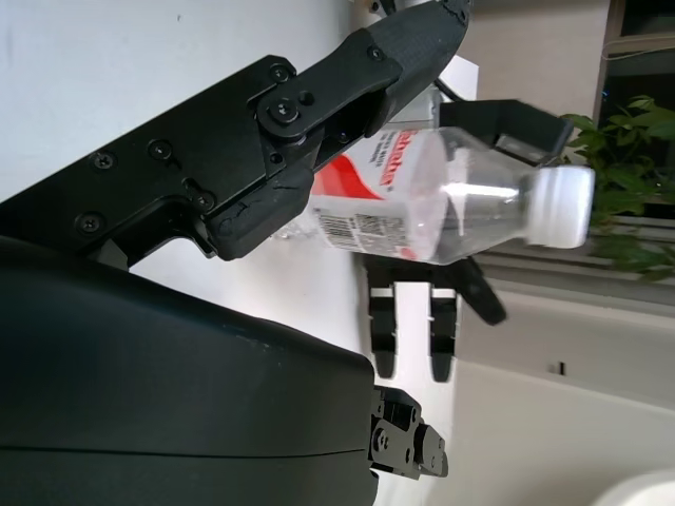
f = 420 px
Question: Could you estimate how far point 209,266 is from the camera? Use centimetres. Number only.
Answer: 23.1

Question: Between point 246,155 and point 507,167, which is at greater depth?
Answer: point 507,167

Question: please estimate depth for point 521,194
Use centimetres. Number only.
Answer: 17.3

Question: Along the viewing direction, how far away is point 178,136? Use centimetres. Number only.
Answer: 7.3

Question: Is point 44,41 further back in the scene than point 259,392? Write 1 for yes and 0 for no.
Answer: 1

Question: how far apart point 521,194 and point 209,266
Use centimetres. Number only.
Answer: 16.4

